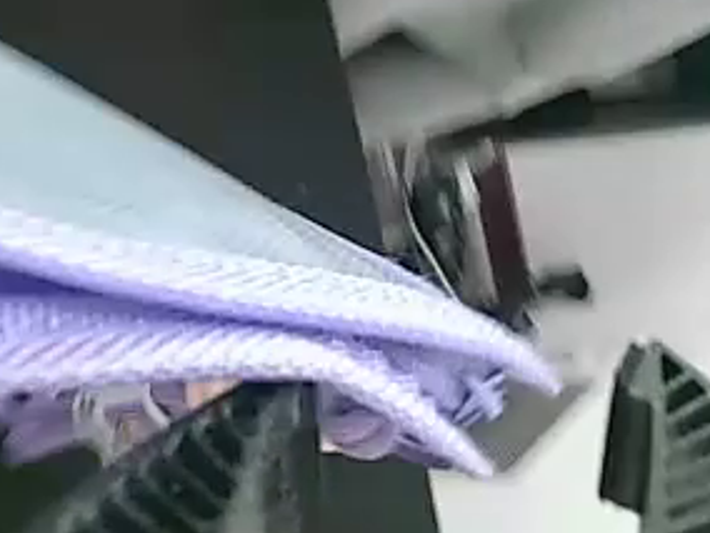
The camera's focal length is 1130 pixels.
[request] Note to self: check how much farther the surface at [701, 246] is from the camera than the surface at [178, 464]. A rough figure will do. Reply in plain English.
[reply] The distance from the camera to the surface at [701, 246] exceeds that to the surface at [178, 464] by 166 cm.
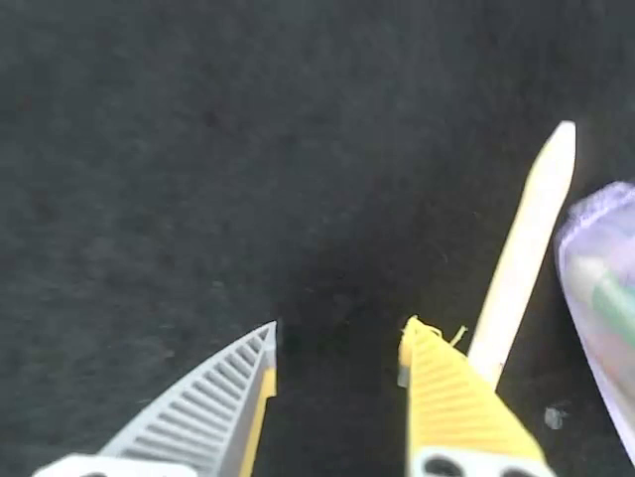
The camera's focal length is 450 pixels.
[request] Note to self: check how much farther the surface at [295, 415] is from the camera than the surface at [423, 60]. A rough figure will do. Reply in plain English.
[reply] The distance from the camera to the surface at [295, 415] exceeds that to the surface at [423, 60] by 2 cm.
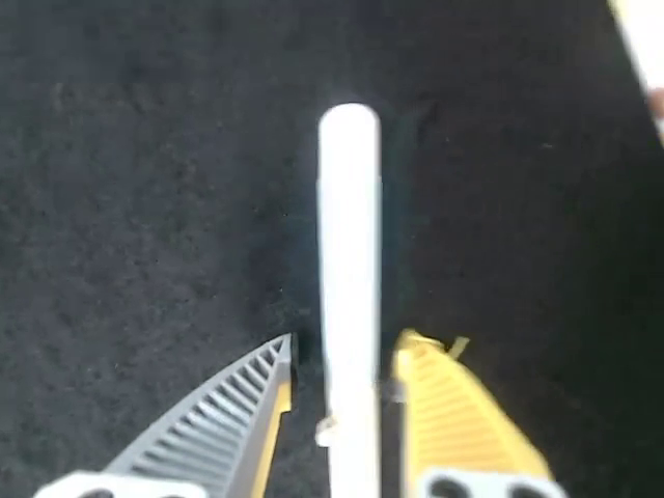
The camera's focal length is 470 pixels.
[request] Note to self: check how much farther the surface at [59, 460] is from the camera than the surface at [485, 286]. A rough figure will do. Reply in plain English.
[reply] The distance from the camera to the surface at [59, 460] exceeds that to the surface at [485, 286] by 2 cm.
